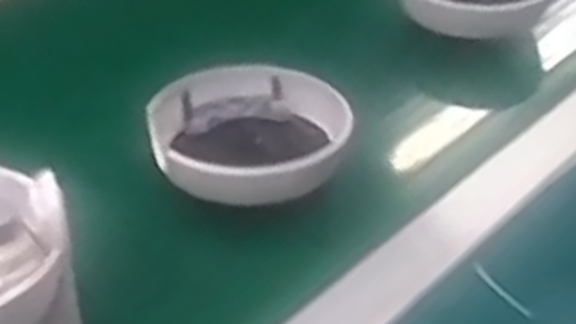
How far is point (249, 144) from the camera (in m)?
0.620
